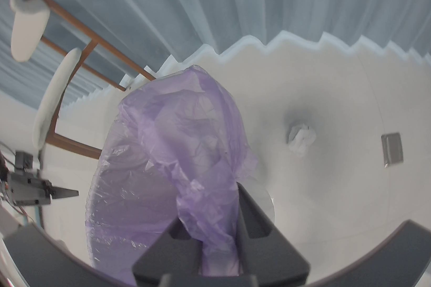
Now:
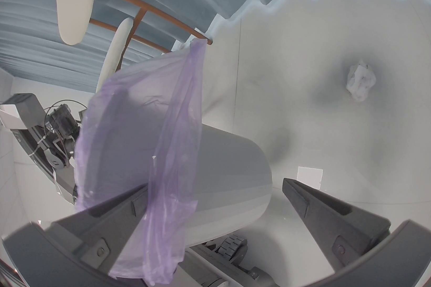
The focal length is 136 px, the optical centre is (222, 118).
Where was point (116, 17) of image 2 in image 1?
[67, 40]
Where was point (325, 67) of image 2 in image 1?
[269, 123]
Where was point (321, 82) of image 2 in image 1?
[265, 137]
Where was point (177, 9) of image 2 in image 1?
[130, 45]
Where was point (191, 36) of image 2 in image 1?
[140, 74]
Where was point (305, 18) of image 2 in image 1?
[254, 72]
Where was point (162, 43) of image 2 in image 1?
[111, 76]
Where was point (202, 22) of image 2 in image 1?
[154, 61]
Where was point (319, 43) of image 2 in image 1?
[265, 98]
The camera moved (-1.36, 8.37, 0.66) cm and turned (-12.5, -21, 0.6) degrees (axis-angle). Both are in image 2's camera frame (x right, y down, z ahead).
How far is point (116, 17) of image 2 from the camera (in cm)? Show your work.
In image 1: (67, 40)
Lens distortion: too large to triangulate
Depth by eye ~ 53.8 cm
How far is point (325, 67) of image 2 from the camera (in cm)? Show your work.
In image 1: (269, 123)
Lens distortion: too large to triangulate
Depth by eye ~ 34.8 cm
